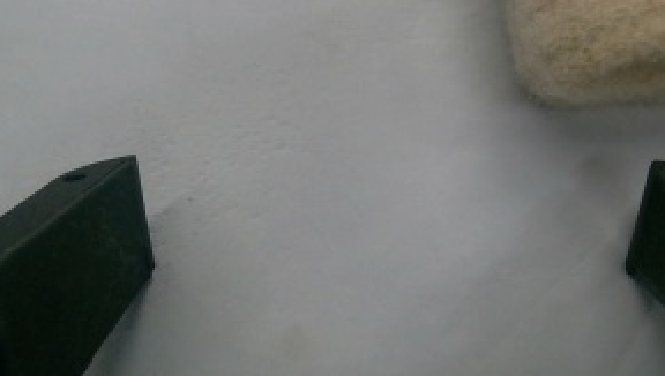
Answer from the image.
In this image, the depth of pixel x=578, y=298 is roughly 9.2 cm.
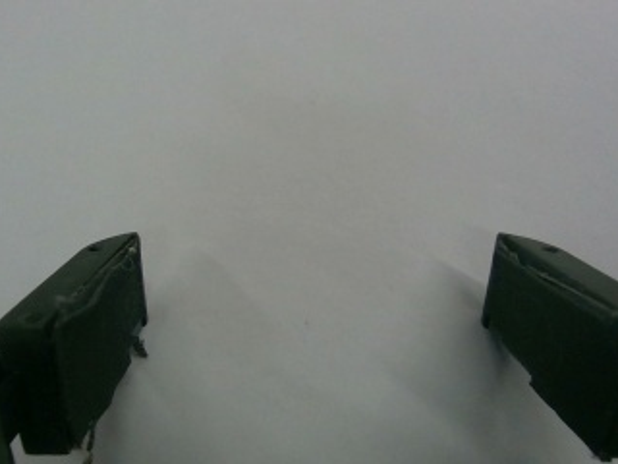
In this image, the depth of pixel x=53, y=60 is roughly 14.1 cm.
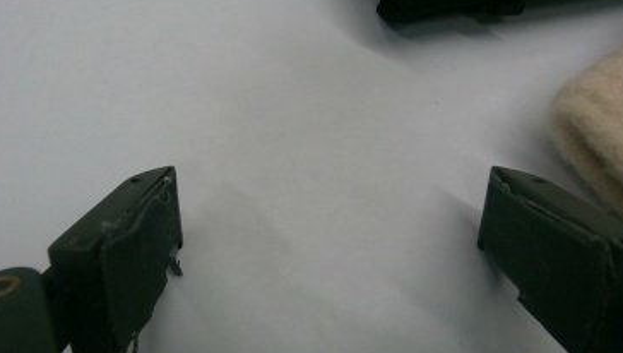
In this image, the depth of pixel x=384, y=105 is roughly 12.3 cm.
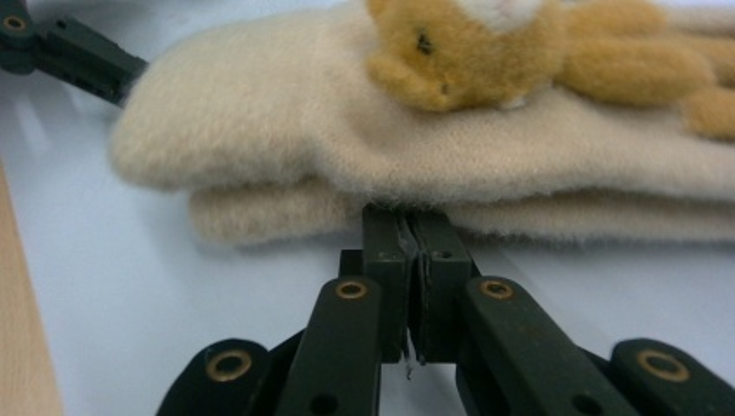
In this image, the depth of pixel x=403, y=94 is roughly 9.2 cm.
